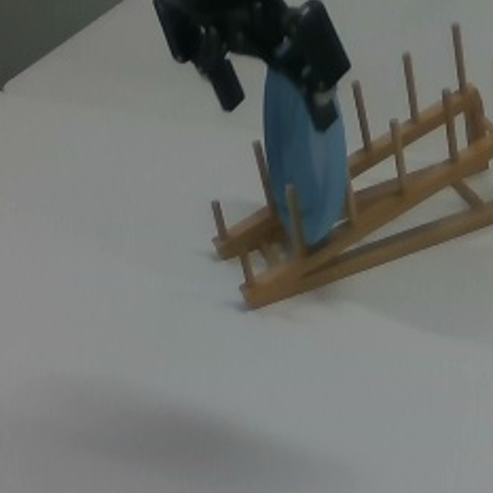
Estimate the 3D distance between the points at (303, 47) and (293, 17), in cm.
2.2
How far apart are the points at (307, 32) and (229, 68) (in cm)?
12.9
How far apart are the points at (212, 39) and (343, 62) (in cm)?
9.6
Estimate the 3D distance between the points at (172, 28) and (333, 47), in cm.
13.5
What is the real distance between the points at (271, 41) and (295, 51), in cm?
1.9
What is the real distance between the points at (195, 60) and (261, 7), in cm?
10.3
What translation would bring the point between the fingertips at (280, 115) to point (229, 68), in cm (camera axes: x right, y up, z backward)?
-3.9, 3.6, -1.0
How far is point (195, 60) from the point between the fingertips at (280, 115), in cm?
7.4
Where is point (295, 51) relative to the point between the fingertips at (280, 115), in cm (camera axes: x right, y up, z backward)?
1.6, 3.9, 6.3
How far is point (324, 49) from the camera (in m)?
0.87
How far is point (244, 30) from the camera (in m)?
0.88
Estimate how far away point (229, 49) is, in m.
0.92
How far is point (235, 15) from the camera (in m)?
0.88
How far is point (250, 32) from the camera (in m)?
0.88
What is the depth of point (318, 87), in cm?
88.6
